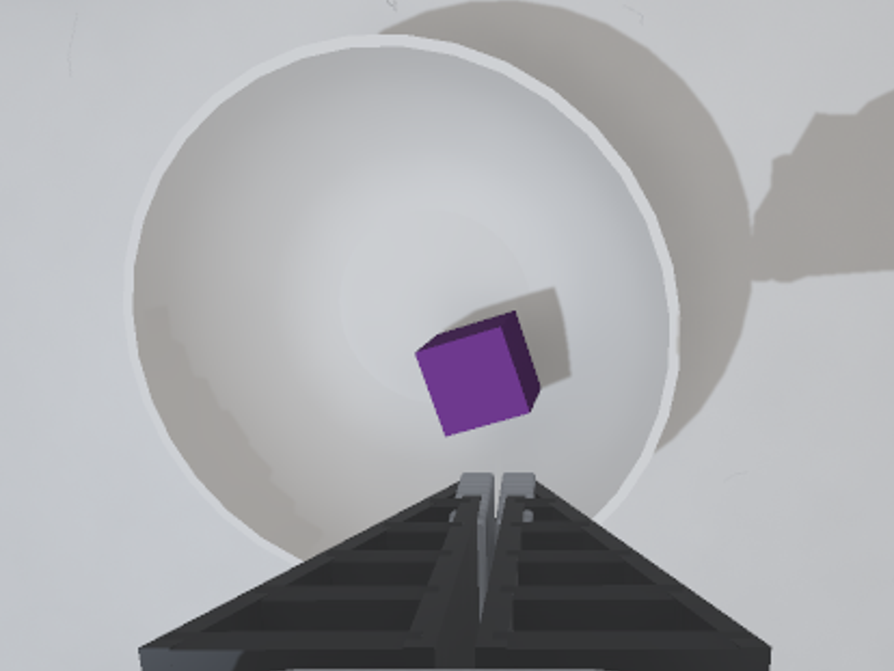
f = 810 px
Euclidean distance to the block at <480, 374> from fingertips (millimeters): 104
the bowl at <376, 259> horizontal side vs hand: left
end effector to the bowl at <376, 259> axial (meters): 0.139
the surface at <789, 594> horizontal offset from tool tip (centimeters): 9.5 to the right
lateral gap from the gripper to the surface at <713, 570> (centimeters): 6.8 to the right
